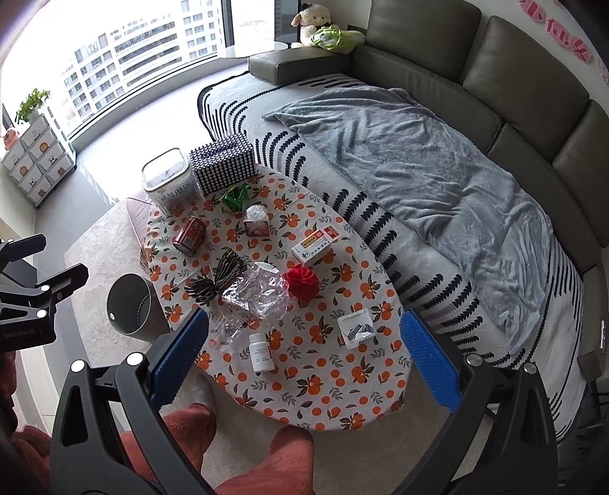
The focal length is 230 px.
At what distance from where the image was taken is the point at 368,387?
0.45 metres

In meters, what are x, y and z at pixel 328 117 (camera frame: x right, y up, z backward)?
(0.094, 0.489, -0.799)

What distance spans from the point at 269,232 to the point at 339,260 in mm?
198

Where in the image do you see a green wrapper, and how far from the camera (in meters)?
(236, 198), 0.624 meters

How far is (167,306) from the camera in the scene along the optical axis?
51.4 cm

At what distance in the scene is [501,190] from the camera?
0.70m

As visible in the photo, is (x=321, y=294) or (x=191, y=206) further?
(x=191, y=206)

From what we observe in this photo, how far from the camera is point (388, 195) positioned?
2.137 ft

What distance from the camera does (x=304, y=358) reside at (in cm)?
47.9

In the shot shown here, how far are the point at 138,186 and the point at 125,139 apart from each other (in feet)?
2.74

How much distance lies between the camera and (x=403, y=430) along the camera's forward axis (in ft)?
2.17

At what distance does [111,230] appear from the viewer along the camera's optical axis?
1054 millimetres

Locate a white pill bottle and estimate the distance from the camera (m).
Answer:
(261, 352), 0.443 m

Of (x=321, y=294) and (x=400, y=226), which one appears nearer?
(x=321, y=294)

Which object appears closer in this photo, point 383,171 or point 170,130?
point 383,171

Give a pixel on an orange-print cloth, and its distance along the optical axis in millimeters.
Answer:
[342, 396], 438 millimeters

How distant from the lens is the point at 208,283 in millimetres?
506

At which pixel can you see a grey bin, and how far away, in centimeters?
(129, 304), 74.0 centimeters

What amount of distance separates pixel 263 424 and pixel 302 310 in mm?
577

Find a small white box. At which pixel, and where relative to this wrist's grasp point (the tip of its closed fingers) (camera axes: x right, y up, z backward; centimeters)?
[316, 245], offset (2.7, 3.6, -42.7)

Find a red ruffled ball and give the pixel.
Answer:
(303, 282)

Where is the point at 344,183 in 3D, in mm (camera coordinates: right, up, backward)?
(122, 188, -691)

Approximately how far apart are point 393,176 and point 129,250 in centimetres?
128.2
